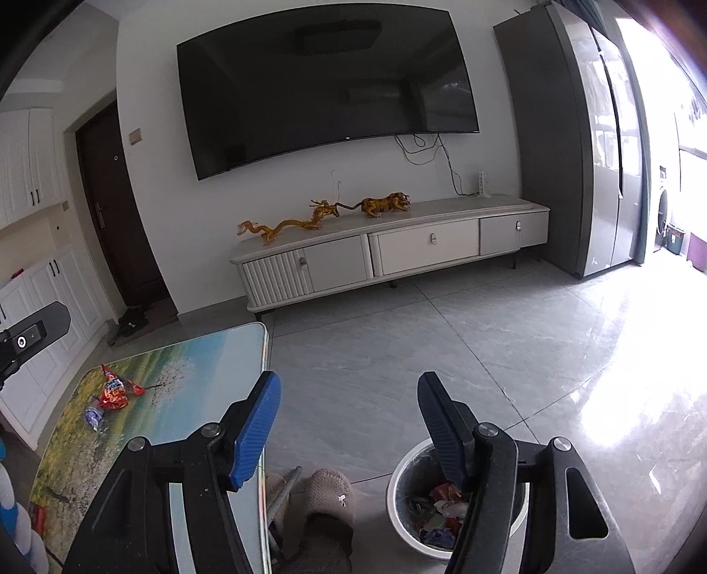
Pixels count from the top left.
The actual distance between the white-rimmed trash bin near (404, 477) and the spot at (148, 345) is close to 1785 mm.
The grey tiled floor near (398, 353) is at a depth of 1046 mm.
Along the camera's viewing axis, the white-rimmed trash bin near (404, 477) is 405 mm out.
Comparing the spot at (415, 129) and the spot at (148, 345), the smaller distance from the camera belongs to the spot at (415, 129).
